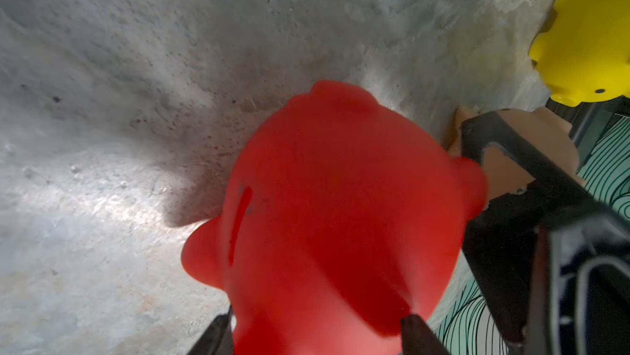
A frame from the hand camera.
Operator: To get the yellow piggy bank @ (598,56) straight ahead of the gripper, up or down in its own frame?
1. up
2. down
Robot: 1
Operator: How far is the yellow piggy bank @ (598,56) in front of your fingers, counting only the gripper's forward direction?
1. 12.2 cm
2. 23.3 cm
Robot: 2
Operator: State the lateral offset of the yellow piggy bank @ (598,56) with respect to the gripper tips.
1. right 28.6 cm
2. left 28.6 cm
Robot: 1
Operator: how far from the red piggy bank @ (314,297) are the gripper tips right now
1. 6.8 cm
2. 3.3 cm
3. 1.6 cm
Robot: 3
